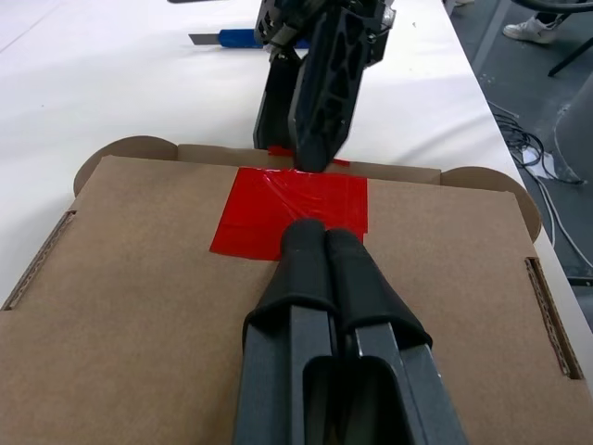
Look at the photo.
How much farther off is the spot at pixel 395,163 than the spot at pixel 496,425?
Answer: approx. 5.5 in
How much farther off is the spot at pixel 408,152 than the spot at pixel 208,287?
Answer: approx. 5.0 in
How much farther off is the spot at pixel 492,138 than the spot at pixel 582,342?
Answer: approx. 3.7 in
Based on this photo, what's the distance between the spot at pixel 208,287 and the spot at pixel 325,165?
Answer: approx. 3.0 in
